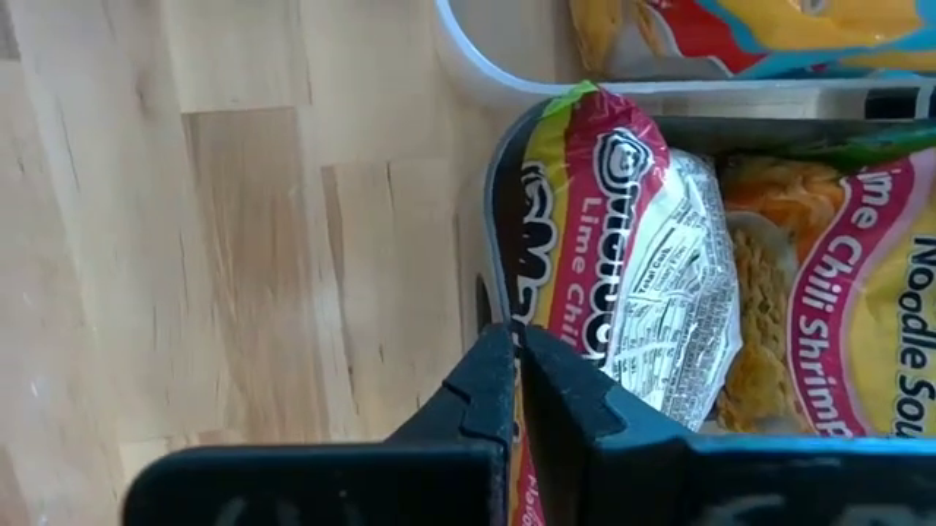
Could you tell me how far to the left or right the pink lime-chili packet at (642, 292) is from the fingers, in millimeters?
28mm to the right

